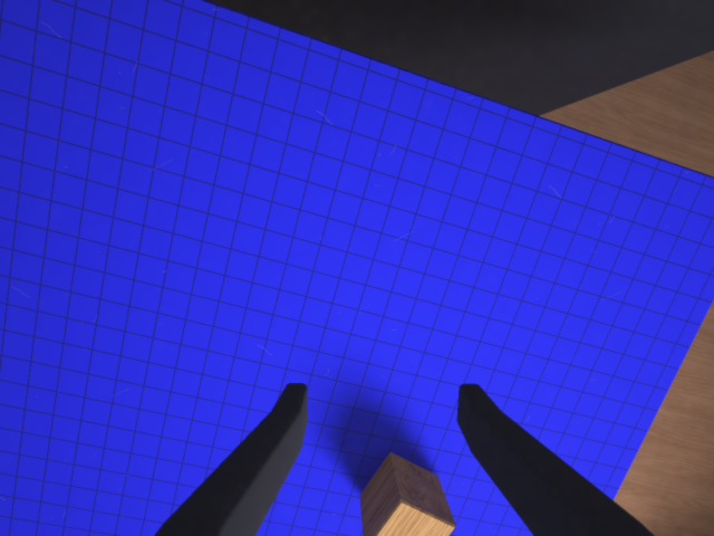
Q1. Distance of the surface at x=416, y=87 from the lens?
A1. 26.4cm

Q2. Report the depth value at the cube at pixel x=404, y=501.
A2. 27.6cm

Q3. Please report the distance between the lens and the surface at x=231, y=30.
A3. 24.8cm

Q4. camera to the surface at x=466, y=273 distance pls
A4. 29.6cm

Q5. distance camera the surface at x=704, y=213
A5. 29.9cm

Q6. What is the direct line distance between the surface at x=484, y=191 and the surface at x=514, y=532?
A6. 34.0cm

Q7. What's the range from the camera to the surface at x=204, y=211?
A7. 27.3cm

